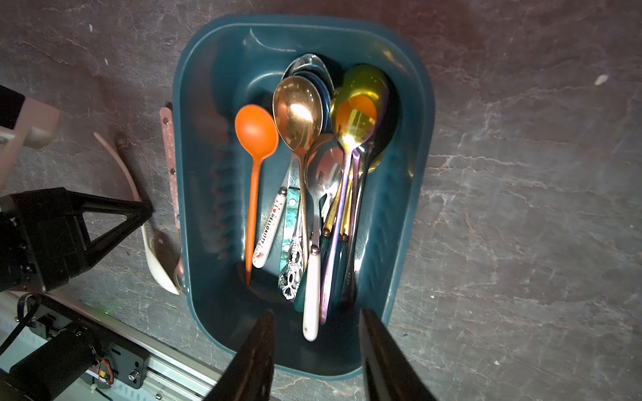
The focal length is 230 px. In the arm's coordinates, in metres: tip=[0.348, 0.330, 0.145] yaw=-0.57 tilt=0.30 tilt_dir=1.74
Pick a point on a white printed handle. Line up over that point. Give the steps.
White printed handle: pixel (264, 245)
Going straight down, the gripper lands at: (342, 230)
Offset right in the image ≈ -0.079 m
Offset up in the image ≈ -0.028 m
Image right, in the arm's axes = (cos(yaw), sin(yaw)) = (cos(-0.57), sin(-0.57)) = (0.842, -0.540)
Image up, in the arm's axes = (-sin(yaw), cos(yaw)) = (0.540, 0.842)
Move = offset right * image right + offset up * image up = -0.079 * (0.842, -0.540) + (-0.028) * (0.540, 0.842) = (-0.082, 0.019) m
New position = tip + move = (0.348, 0.330) + (-0.082, 0.019) = (0.266, 0.349) m
Distance to move = sqrt((-0.082)^2 + 0.019^2) = 0.084 m
Already lined up (within 0.02 m)? 0.084 >= 0.02, so no
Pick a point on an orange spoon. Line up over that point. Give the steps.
Orange spoon: pixel (255, 127)
Going straight down, the gripper lands at: (342, 230)
Offset right in the image ≈ -0.076 m
Offset up in the image ≈ 0.078 m
Image right, in the arm's axes = (cos(yaw), sin(yaw)) = (cos(-0.57), sin(-0.57)) = (0.842, -0.540)
Image up, in the arm's axes = (-sin(yaw), cos(yaw)) = (0.540, 0.842)
Move = offset right * image right + offset up * image up = -0.076 * (0.842, -0.540) + 0.078 * (0.540, 0.842) = (-0.022, 0.107) m
New position = tip + move = (0.348, 0.330) + (-0.022, 0.107) = (0.326, 0.437) m
Distance to move = sqrt((-0.022)^2 + 0.107^2) = 0.109 m
Already lined up (within 0.02 m)? 0.109 >= 0.02, so no
